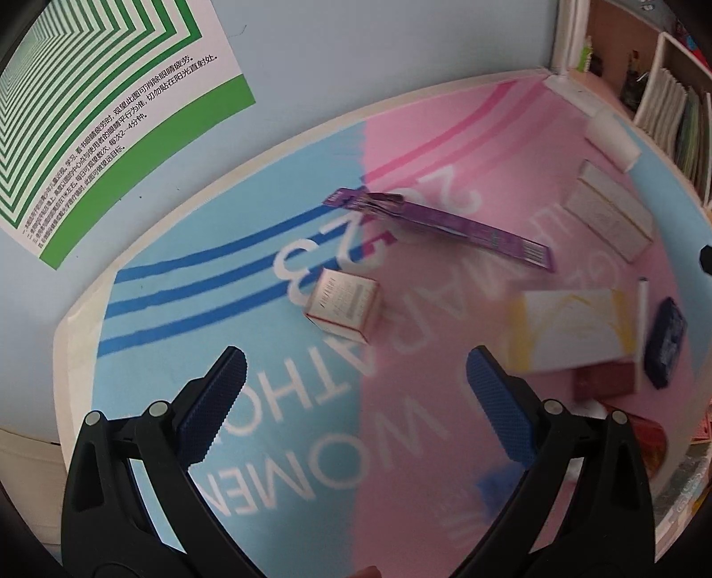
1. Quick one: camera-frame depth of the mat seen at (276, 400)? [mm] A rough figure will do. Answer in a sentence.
The camera is separated from the mat seen at (276, 400) by 211 mm.
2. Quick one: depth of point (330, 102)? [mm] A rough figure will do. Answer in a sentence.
The camera is separated from point (330, 102) by 358 mm.
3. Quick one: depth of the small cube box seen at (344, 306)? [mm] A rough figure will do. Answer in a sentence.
The camera is separated from the small cube box seen at (344, 306) by 194 mm.
